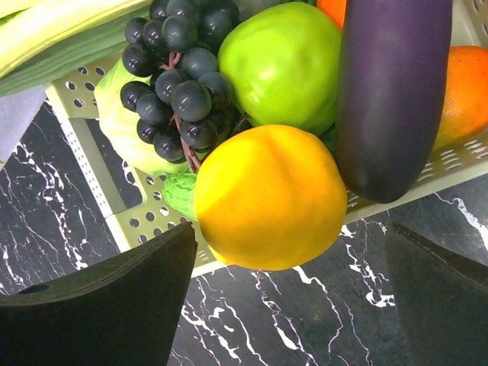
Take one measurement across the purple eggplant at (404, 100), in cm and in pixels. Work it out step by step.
True size ≈ 4.6 cm
Edge pixels: (339, 96), (443, 103)
Apparent size = √((443 − 339)² + (103 − 96)²) = 104 px
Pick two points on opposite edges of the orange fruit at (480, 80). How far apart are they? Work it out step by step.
True size ≈ 4.5 cm
Edge pixels: (472, 135), (485, 49)
Apparent size = √((485 − 472)² + (135 − 49)²) = 87 px
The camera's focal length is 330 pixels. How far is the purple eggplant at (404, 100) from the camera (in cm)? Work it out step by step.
Distance from the camera = focal length × true size / apparent size = 330 × 4.6 / 104 = 14.6 cm
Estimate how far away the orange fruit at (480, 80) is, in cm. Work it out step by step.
Distance from the camera = focal length × true size / apparent size = 330 × 4.5 / 87 = 17.1 cm
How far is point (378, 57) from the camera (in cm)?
13.8
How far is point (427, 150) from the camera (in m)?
0.153
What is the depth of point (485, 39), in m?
0.192
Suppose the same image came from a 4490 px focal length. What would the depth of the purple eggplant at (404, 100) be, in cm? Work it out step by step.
Distance from the camera = focal length × true size / apparent size = 4490 × 4.6 / 104 = 198.6 cm
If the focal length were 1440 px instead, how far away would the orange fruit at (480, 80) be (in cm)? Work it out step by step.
Distance from the camera = focal length × true size / apparent size = 1440 × 4.5 / 87 = 74.5 cm
